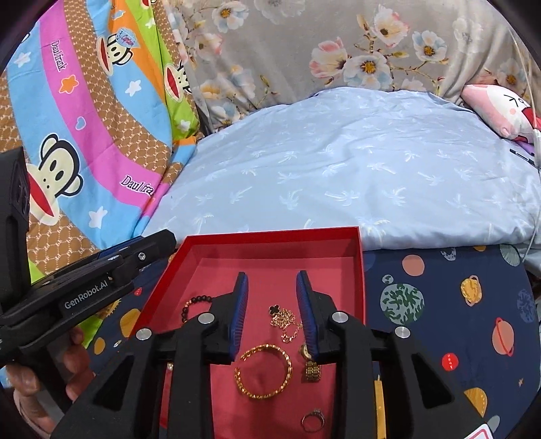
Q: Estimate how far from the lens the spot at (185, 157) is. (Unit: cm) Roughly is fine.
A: approximately 62 centimetres
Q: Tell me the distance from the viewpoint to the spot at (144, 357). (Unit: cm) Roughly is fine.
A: approximately 5 centimetres
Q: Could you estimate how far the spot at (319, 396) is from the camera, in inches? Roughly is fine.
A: approximately 5 inches
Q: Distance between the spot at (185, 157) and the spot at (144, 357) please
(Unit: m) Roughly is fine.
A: approximately 0.67 metres
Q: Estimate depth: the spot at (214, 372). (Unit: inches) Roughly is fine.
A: approximately 7 inches
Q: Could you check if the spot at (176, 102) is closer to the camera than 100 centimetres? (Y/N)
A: Y
